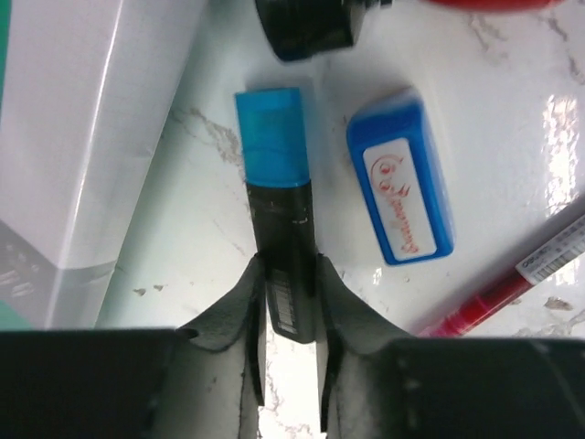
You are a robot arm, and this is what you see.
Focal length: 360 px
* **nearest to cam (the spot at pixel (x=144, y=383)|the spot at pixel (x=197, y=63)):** the spot at pixel (x=144, y=383)
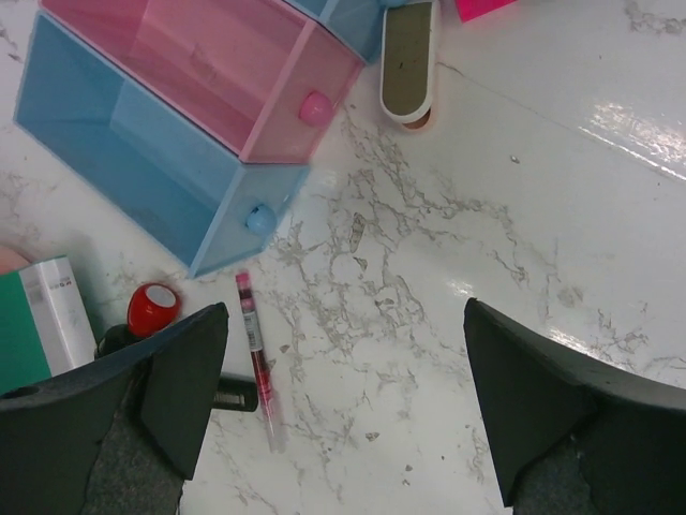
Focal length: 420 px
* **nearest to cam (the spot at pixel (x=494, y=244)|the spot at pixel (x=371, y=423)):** the spot at pixel (x=494, y=244)
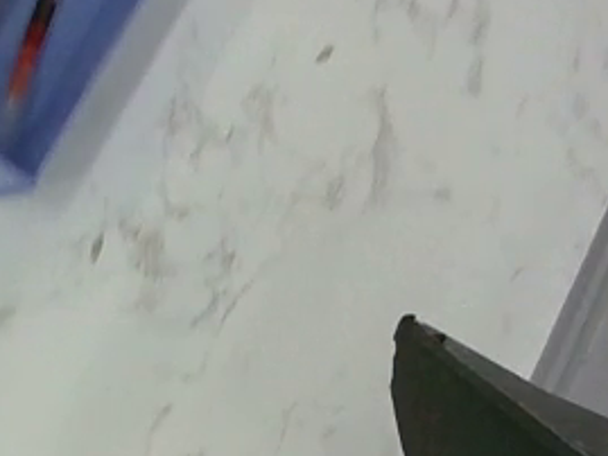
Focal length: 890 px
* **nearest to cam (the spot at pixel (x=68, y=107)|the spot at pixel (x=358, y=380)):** the spot at pixel (x=68, y=107)
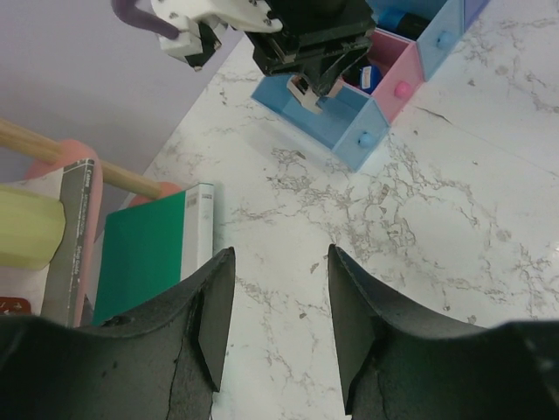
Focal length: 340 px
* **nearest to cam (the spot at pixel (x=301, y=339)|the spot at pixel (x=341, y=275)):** the spot at pixel (x=341, y=275)
